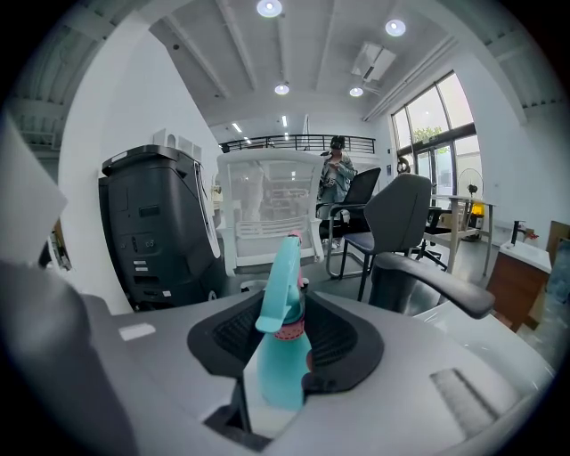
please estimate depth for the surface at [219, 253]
103.8 cm
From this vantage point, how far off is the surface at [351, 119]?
427.2 cm
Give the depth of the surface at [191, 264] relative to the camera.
61.2 cm
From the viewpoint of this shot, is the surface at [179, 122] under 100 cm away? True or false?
False
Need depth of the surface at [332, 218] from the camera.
95.5 cm
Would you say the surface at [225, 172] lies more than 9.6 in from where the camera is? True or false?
True
